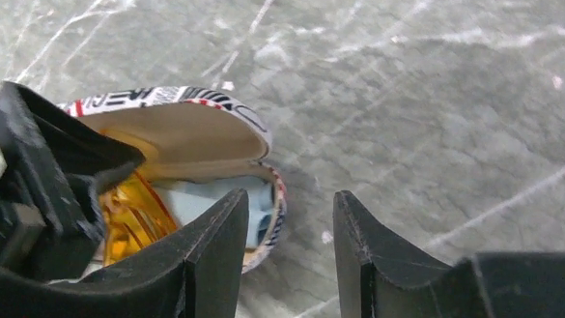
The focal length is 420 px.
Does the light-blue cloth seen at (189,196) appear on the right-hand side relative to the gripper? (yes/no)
no
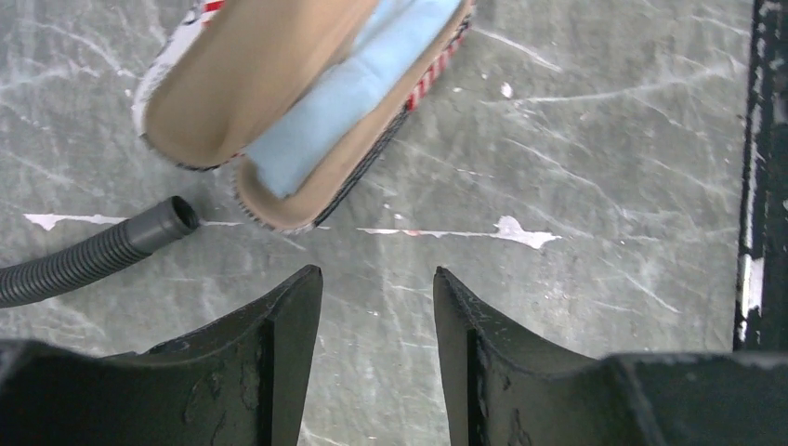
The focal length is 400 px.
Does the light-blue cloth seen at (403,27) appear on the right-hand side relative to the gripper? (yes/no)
yes
